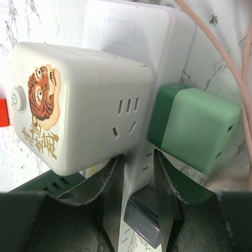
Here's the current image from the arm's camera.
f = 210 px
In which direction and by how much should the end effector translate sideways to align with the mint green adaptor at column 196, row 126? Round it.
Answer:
I'd say 3 centimetres to the right.
